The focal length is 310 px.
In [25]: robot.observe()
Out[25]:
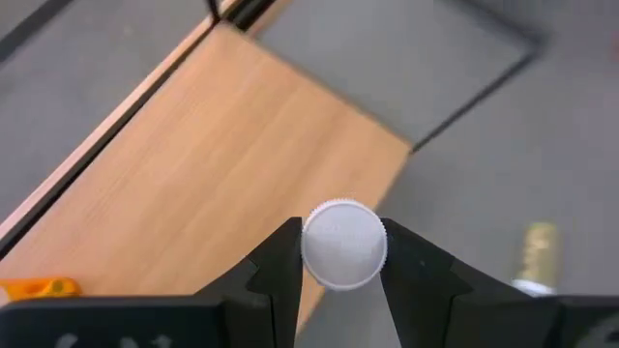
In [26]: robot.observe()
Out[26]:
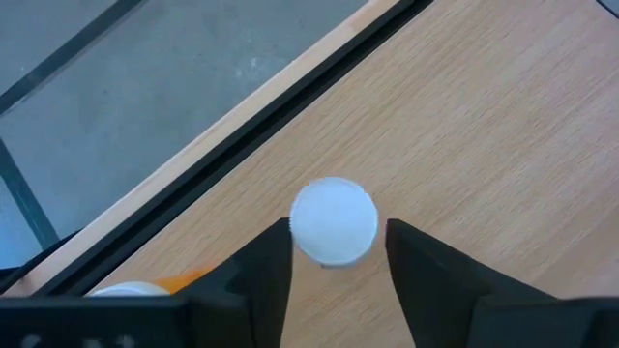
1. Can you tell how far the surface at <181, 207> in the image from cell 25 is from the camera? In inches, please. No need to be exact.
9 in.
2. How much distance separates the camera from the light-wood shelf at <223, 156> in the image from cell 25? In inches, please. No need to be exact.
9 in.
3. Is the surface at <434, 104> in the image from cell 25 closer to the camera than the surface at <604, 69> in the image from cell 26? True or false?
False.
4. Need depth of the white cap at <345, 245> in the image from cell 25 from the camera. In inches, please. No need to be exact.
4 in.
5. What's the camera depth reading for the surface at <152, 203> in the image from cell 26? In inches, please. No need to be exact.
8 in.
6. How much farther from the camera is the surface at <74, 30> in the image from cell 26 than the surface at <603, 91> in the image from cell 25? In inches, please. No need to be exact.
37 in.
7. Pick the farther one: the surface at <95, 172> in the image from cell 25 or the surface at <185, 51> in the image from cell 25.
The surface at <185, 51> in the image from cell 25.
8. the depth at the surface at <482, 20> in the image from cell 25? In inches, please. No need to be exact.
13 in.
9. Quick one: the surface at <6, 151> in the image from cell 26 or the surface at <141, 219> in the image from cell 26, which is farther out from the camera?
The surface at <6, 151> in the image from cell 26.
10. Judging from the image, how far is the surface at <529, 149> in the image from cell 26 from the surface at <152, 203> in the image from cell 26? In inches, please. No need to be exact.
8 in.
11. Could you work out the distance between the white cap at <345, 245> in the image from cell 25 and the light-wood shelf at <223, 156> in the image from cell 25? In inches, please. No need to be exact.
7 in.
